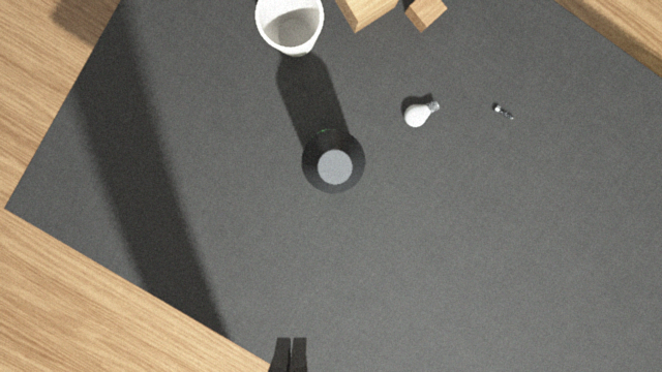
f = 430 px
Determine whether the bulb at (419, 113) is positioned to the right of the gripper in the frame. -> Yes
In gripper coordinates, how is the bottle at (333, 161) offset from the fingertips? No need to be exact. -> Right: 0.02 metres; up: 0.05 metres; forward: 0.22 metres
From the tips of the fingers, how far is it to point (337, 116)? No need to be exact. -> Around 0.44 metres
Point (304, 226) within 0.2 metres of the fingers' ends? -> No
